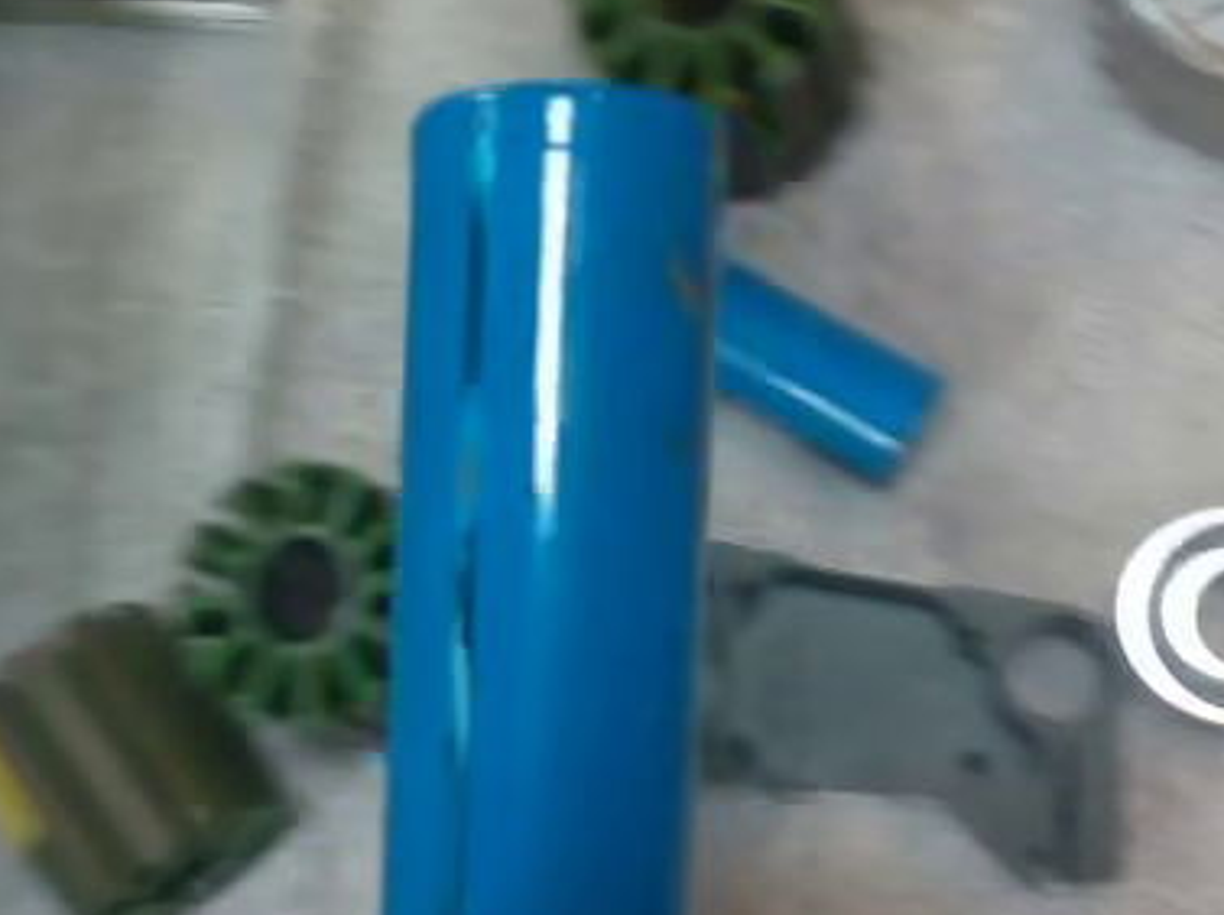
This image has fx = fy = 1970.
The dark block at [118, 783] is roughly 36 mm across.
Looking at the blue cylinder at [556, 679] and the dark block at [118, 783], the one further back is the dark block.
